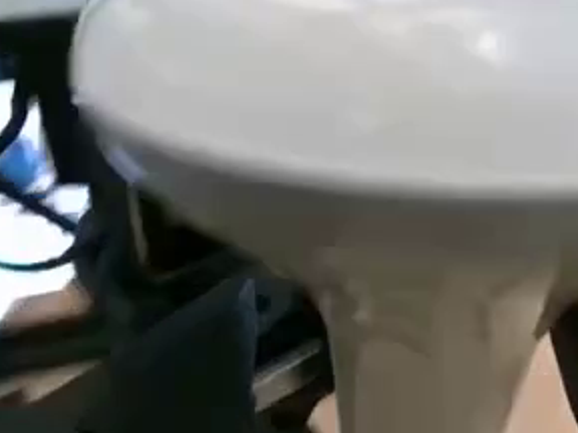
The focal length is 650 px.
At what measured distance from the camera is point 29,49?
0.706 ft

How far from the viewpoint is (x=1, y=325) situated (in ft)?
2.008

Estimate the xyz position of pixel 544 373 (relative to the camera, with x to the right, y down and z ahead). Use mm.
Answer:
(197, 121, 490)

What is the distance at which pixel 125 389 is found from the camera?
0.230ft

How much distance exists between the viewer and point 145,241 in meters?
0.195

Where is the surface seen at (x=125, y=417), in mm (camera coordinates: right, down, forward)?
(-15, 19, 64)

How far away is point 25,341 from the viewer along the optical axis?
1.969 ft

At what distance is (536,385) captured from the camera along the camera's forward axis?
18.83 inches

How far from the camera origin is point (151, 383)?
7.1 centimetres

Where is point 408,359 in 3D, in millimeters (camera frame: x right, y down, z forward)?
(16, 19, 88)

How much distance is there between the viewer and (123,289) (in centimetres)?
20.9

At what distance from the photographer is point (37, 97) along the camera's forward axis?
0.724ft
